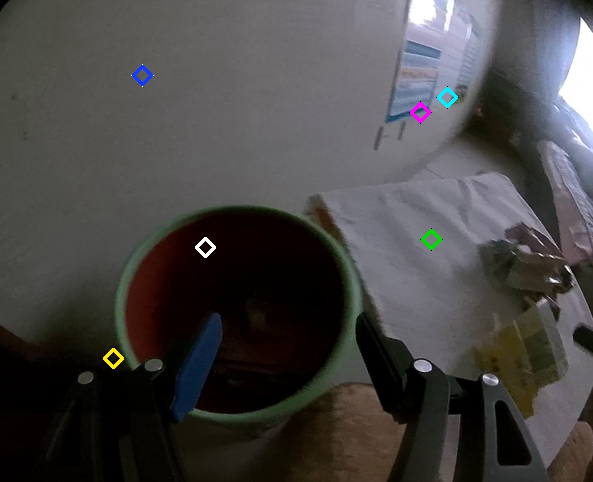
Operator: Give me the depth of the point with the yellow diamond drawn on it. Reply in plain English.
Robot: The distance from the camera to the point with the yellow diamond drawn on it is 413mm.
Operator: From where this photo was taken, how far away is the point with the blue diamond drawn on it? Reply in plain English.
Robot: Looking through the camera, the point with the blue diamond drawn on it is about 205mm away.
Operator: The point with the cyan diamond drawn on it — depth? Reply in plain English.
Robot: The scene depth at the point with the cyan diamond drawn on it is 941mm.
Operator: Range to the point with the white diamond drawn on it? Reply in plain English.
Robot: The point with the white diamond drawn on it lies at roughly 310mm from the camera.
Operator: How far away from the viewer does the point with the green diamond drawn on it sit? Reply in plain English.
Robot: Looking through the camera, the point with the green diamond drawn on it is about 313mm away.
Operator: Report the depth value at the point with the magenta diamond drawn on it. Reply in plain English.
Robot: The point with the magenta diamond drawn on it sits 816mm from the camera.
